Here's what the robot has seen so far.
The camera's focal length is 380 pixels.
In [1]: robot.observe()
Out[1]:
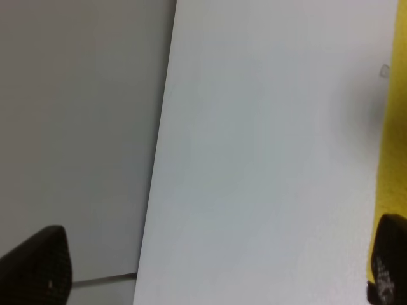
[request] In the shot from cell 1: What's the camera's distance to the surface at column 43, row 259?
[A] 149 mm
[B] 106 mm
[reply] B
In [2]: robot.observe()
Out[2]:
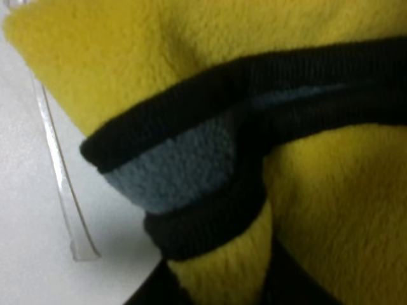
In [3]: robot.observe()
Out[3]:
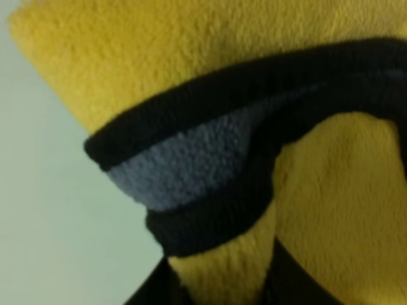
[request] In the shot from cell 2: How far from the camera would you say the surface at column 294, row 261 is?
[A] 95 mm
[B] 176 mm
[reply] A
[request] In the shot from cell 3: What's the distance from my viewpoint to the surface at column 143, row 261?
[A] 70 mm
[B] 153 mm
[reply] B
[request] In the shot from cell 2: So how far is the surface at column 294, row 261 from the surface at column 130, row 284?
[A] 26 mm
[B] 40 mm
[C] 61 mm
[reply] C
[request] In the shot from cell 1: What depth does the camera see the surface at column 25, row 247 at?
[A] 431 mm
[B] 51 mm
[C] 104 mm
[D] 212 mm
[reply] C
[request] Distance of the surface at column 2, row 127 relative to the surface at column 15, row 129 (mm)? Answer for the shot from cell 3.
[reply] 6 mm
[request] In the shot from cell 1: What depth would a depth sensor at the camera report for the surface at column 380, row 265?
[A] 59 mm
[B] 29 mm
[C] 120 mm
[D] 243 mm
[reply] C
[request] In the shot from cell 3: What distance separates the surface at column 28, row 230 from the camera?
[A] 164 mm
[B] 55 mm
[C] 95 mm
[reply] A
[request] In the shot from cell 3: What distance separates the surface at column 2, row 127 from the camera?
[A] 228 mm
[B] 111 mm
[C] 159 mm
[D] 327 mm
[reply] C
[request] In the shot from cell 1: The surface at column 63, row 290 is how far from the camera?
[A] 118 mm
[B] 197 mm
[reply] A
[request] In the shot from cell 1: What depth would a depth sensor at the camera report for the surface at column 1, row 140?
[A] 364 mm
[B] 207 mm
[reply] A
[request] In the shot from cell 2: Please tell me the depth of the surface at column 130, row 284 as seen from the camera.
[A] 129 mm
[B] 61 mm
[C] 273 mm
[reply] A
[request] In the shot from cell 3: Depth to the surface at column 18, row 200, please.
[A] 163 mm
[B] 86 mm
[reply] A
